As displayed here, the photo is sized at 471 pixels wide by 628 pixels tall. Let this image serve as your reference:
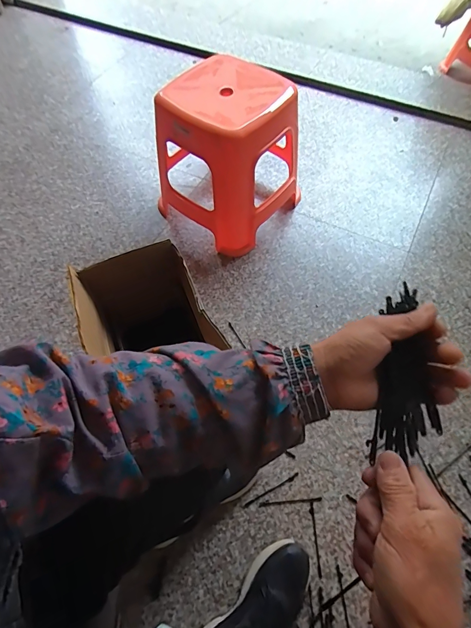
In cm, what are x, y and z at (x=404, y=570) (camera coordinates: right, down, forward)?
(10.2, 15.5, 21.8)

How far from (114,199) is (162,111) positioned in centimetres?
35.6

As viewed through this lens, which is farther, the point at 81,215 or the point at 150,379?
the point at 81,215

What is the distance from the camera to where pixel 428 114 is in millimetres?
1214

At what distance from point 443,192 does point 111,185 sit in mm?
976

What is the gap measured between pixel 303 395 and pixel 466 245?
0.904 m

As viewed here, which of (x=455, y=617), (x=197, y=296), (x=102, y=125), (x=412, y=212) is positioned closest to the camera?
(x=455, y=617)

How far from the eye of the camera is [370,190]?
3.472 feet

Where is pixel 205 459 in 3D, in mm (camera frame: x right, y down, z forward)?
(-24, 116, 289)

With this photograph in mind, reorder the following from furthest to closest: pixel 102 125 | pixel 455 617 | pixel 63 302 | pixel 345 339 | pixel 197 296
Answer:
pixel 102 125 > pixel 63 302 > pixel 197 296 > pixel 345 339 > pixel 455 617

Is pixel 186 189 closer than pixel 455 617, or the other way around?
pixel 455 617

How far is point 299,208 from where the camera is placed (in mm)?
1037

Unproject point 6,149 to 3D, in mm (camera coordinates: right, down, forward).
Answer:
(-707, -508, 1114)

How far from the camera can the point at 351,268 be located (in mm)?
932

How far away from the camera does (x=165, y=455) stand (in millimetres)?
272

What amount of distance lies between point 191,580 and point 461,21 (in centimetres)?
204.2

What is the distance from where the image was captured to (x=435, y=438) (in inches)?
28.50

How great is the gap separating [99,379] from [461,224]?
106.3cm

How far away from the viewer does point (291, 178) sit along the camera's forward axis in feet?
3.044

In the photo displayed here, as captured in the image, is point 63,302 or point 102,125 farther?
point 102,125

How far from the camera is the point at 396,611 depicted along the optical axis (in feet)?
0.702

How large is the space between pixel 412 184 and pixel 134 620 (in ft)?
4.001

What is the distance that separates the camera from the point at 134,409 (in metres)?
0.260
